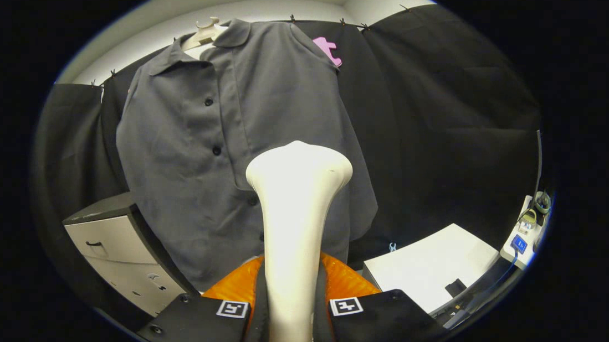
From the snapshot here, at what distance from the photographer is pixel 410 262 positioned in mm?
512

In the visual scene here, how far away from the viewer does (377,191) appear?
3.303 feet

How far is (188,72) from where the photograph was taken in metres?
0.237

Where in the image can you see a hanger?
(204, 34)

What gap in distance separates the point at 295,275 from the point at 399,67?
121.9cm

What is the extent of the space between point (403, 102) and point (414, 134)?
0.744ft

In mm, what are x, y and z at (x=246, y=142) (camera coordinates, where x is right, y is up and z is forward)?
(-89, 52, 267)

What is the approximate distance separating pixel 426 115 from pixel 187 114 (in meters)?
1.043

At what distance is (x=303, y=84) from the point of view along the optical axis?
265mm

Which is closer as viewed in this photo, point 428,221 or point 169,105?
point 169,105

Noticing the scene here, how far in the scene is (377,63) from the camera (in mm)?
891

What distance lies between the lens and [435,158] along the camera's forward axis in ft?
2.622

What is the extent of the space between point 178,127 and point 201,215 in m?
0.180

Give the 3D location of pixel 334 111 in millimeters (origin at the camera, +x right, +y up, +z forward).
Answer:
(46, 102, 256)

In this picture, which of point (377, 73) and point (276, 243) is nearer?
point (276, 243)

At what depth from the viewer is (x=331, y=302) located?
0.062 metres

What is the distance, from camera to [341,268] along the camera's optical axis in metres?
0.106

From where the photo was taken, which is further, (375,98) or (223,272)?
(375,98)

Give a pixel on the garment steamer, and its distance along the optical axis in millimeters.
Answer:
[295, 218], 114 millimeters

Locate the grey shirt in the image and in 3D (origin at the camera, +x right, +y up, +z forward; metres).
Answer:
[220,140], at (-0.129, 0.056, 0.257)
